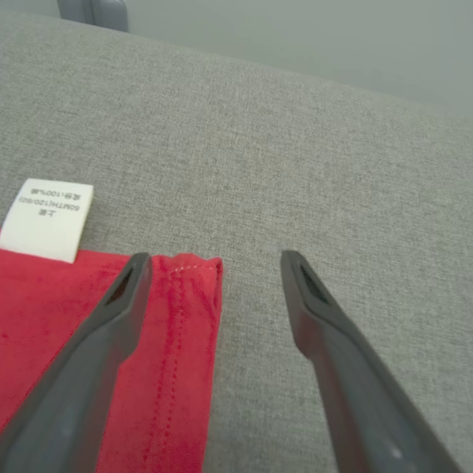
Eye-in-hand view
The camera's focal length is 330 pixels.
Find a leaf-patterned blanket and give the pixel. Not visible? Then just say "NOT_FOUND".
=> NOT_FOUND
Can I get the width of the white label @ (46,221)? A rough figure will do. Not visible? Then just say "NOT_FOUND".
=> 29 mm.
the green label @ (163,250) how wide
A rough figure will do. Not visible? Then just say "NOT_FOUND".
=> NOT_FOUND
